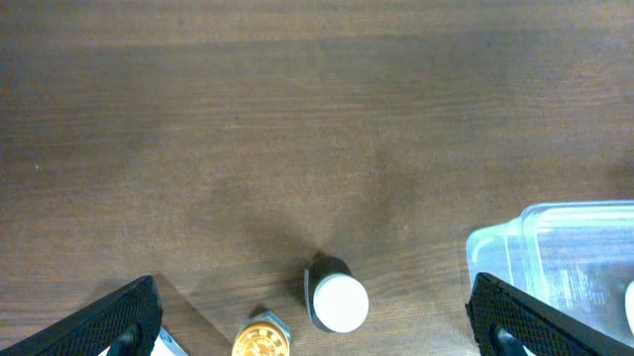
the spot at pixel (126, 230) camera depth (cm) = 28.6
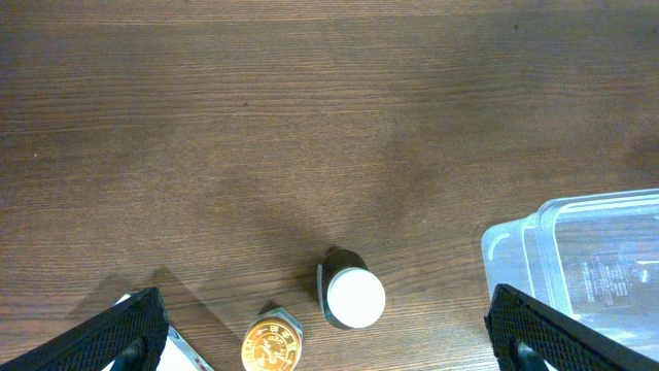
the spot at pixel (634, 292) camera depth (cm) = 30.1
